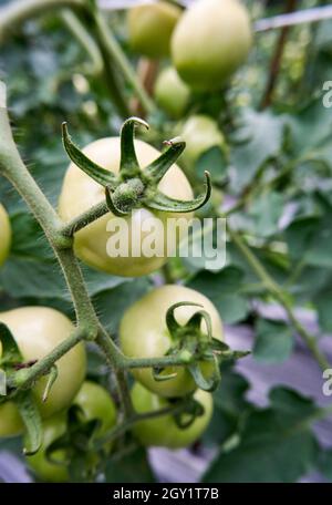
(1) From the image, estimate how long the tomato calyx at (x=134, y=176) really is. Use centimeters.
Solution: 5.4 cm.
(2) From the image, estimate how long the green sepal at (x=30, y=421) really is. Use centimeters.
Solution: 2.5 cm.
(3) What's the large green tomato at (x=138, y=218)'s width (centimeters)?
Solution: 5.3 cm.
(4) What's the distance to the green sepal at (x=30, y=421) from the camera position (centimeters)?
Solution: 34.8 cm.
